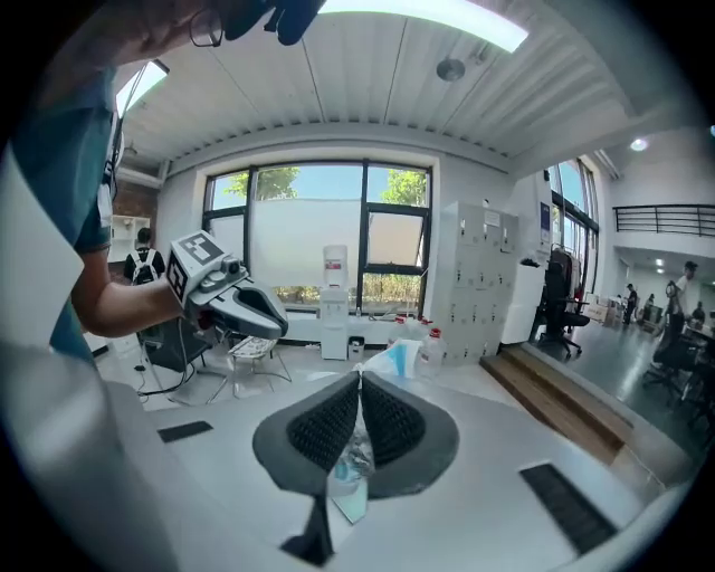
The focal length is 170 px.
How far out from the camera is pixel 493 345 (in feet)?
6.777

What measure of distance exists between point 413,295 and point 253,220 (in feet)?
10.086

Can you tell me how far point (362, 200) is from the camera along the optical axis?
247.0 cm

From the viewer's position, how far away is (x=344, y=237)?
260.1cm

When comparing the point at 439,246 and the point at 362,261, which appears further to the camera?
the point at 362,261

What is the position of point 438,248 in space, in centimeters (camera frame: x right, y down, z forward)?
(111.6, -57.6, 227.1)

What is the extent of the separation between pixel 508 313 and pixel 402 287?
168.6 cm

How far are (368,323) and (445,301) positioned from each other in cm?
112.8

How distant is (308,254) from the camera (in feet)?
8.640

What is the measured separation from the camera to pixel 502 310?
1957 millimetres

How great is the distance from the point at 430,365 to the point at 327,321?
1.403 metres

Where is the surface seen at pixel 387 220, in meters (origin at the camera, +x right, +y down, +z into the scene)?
(0.420, -1.093, 2.584)

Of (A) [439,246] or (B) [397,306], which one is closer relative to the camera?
(A) [439,246]

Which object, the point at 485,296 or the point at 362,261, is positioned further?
the point at 362,261

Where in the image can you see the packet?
(349, 470)

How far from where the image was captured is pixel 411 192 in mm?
2513

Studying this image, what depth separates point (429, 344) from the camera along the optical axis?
187.1 centimetres

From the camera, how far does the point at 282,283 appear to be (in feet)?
8.865
